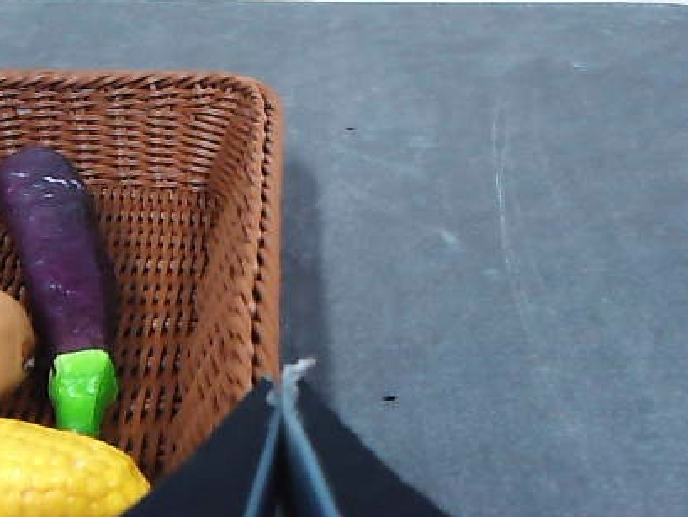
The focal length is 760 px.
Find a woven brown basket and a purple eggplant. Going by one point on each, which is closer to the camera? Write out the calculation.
Woven brown basket: pixel (174, 152), depth ≈ 40.0 cm
Purple eggplant: pixel (44, 199), depth ≈ 30.9 cm
Compare the depths: 30.9 < 40.0
Closer to the camera: purple eggplant
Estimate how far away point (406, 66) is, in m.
0.584
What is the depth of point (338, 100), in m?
0.530
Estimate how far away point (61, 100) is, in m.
0.390
